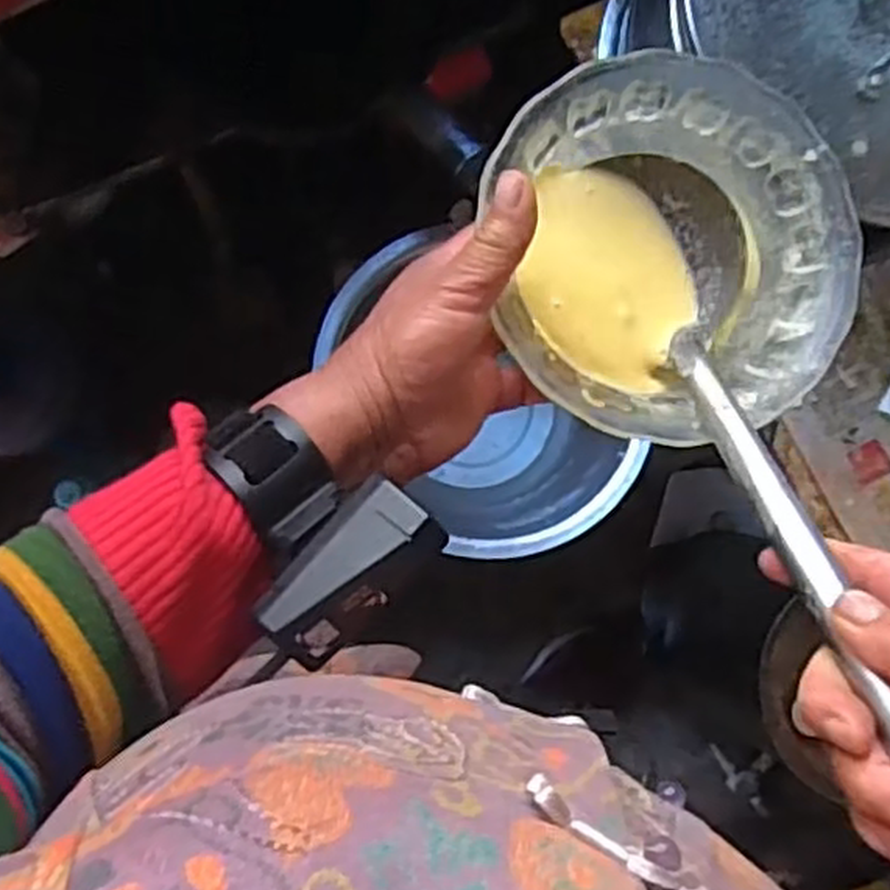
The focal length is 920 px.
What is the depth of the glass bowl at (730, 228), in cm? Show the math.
Edge pixels: (671, 50), (671, 445)
True size ≈ 17.3 cm
Size in pixels = 445 - 50 = 395 px
Distance = focal length * true size / size in pixels = 920 * 17.3 / 395 = 40.3 cm
